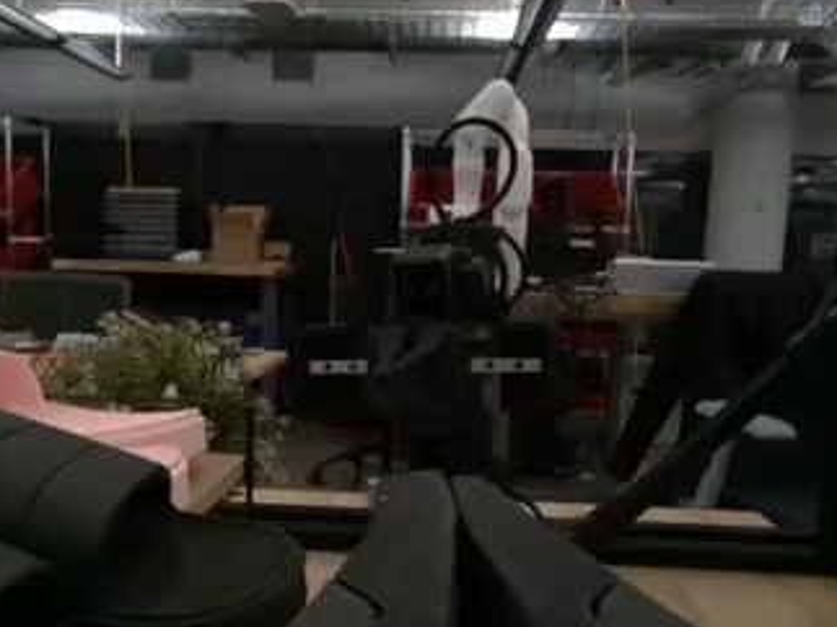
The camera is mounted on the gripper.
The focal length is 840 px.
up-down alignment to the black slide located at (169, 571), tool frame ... Down 99 mm.
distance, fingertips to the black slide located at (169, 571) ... 189 mm.
